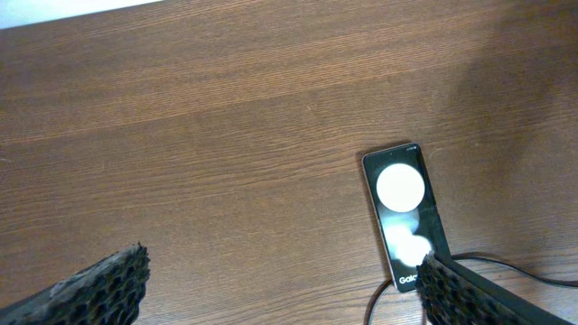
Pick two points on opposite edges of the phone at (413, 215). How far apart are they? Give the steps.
Actual span ≈ 6.9 cm
Opposite edges: (380, 224), (436, 209)
Span in pixels = sqrt((436 - 380)^2 + (224 - 209)^2) = 58 px
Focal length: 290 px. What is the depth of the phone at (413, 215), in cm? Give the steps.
Depth = focal length * actual span / span in pixels = 290 * 6.9 / 58 = 34.5 cm
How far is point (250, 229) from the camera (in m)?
0.351
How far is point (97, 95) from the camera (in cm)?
36.1
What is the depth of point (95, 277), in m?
0.072
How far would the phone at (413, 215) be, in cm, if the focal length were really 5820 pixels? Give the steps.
Depth = focal length * actual span / span in pixels = 5820 * 6.9 / 58 = 692.4 cm
